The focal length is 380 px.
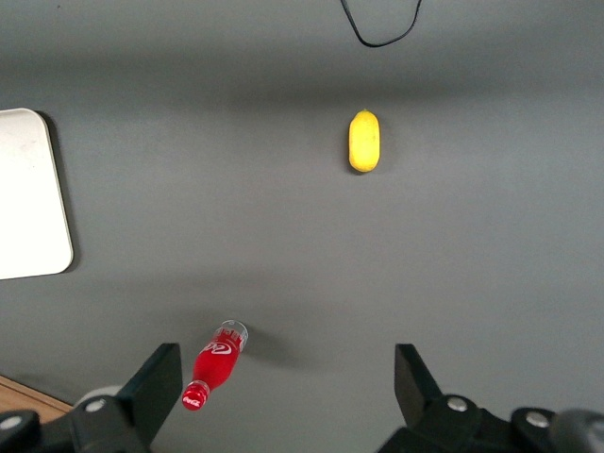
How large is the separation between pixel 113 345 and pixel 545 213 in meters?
0.716

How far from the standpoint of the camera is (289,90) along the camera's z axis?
0.554 meters

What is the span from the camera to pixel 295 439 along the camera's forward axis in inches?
25.10

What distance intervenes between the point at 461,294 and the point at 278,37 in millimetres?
478

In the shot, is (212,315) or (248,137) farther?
(212,315)

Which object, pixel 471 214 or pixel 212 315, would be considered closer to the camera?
pixel 471 214

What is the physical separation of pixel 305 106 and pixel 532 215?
1.252 ft

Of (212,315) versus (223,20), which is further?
(212,315)

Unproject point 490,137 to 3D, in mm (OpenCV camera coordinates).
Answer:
(269, -128, 556)

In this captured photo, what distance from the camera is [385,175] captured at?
1.858ft

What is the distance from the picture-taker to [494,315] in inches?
23.48

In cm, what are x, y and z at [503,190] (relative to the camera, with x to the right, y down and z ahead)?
(29.4, -5.1, 56.6)

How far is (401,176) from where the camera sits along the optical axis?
566mm

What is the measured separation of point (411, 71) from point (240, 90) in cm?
25.1

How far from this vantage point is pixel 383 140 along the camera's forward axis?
0.562 metres

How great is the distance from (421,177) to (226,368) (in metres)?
0.388

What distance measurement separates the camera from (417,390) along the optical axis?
112 millimetres

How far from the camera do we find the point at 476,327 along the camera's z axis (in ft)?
1.968

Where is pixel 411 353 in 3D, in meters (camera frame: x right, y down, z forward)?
(0.037, 0.046, 0.132)

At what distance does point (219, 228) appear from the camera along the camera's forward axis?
1.923 feet

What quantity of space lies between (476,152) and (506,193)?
0.079 meters
